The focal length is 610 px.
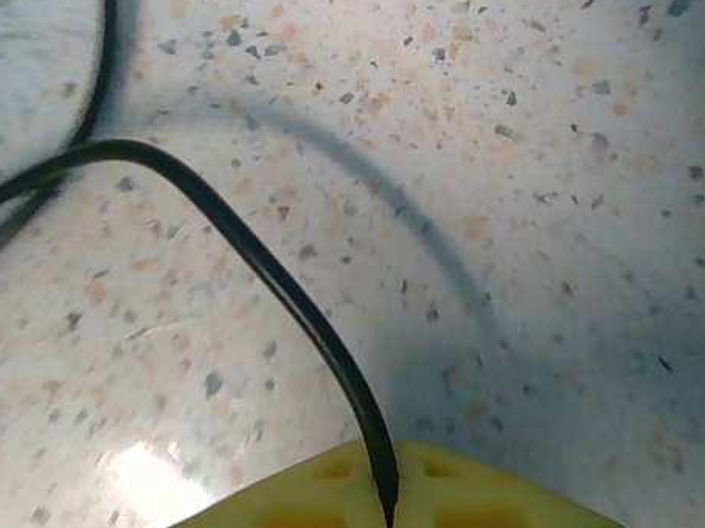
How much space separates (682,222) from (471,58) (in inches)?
1.81

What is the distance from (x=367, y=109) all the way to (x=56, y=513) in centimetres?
9.1

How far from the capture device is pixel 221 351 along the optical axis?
10.9 centimetres

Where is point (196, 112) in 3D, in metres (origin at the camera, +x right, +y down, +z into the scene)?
(-0.027, -0.027, 0.108)

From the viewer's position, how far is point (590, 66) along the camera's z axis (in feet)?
0.333

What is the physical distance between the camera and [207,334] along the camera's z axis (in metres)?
0.109

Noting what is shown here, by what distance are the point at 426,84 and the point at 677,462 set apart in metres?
0.078

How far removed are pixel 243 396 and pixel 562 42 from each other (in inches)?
3.27

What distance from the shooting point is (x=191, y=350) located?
0.359ft

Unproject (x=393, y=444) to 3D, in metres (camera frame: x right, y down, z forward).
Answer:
(0.006, 0.026, 0.089)

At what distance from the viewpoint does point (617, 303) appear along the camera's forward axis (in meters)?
0.102

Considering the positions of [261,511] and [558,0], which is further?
[558,0]

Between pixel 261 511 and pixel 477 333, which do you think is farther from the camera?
pixel 477 333

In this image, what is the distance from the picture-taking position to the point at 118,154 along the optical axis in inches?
3.82

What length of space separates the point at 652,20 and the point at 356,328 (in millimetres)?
74

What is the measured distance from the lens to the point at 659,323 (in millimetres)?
102

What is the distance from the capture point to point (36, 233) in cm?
11.1

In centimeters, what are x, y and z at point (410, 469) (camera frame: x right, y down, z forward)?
(0.8, 2.7, 8.0)

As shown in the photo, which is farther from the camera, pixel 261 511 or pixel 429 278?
pixel 429 278

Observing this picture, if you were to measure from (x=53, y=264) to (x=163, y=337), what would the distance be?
2.4 cm

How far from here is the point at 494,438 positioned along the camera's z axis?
105 mm
